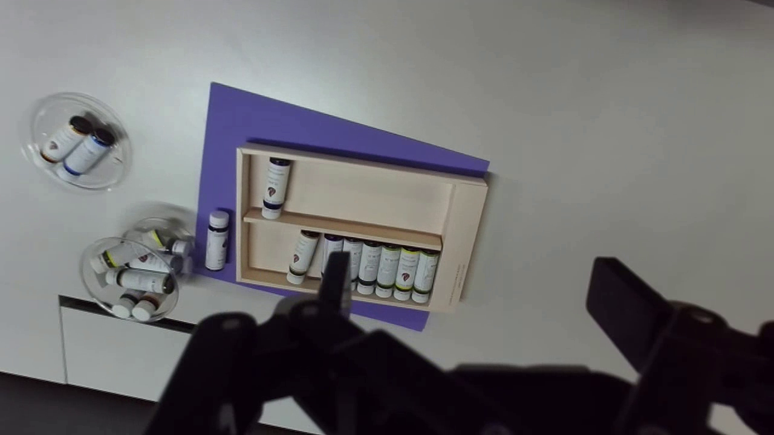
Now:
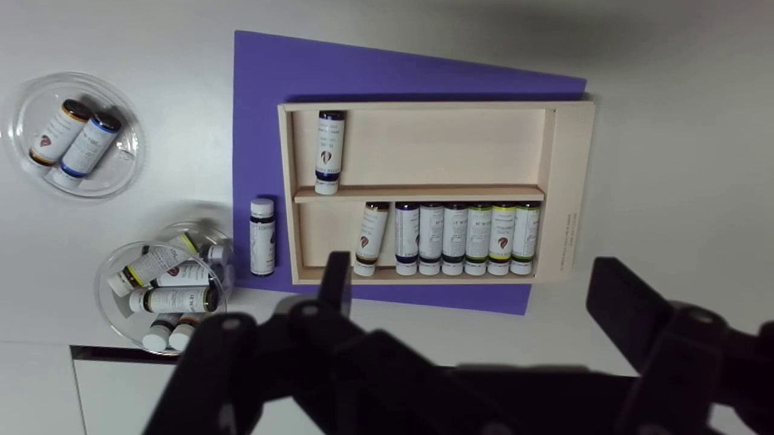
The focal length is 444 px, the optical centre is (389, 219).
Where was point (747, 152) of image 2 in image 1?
[614, 238]
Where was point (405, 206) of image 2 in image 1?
[331, 238]
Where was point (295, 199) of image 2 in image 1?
[244, 219]
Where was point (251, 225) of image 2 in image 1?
[209, 231]
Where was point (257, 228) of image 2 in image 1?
[212, 234]
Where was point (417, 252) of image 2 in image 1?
hidden
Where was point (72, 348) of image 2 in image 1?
[60, 297]
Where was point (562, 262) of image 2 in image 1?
[450, 299]
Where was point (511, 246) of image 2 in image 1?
[413, 280]
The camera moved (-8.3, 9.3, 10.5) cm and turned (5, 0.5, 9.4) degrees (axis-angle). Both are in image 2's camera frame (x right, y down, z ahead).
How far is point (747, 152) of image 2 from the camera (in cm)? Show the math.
Same point in image 1: (614, 238)
Lens distortion: small
With the camera's turn undone = (614, 238) rotated by (-5, -0.5, -9.4) degrees = (613, 240)
Shift in x = 613 - 747 = -134 px
Pixels from centre = 613 - 389 = 224 px
Depth = (focal length × move right - pixels from centre × move ahead) / shift = (444 × (-8.3) - 224 × 10.5) / (-134) = (-3685.2 - 2352) / (-134) = -6037.2 / (-134) = 45.1 cm
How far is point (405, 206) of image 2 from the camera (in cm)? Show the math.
Same point in image 1: (331, 238)
Lens distortion: small
With the camera's turn undone = (331, 238) rotated by (-5, -0.5, -9.4) degrees = (334, 287)
Shift in y = 287 - 206 = 81 px
Pixels from centre = 287 - 219 = 68 px
Depth = (focal length × move down - pixels from centre × move ahead) / shift = (444 × 9.3 - 68 × 10.5) / 81 = (4129.2 - 714) / 81 = 3415.2 / 81 = 42.2 cm
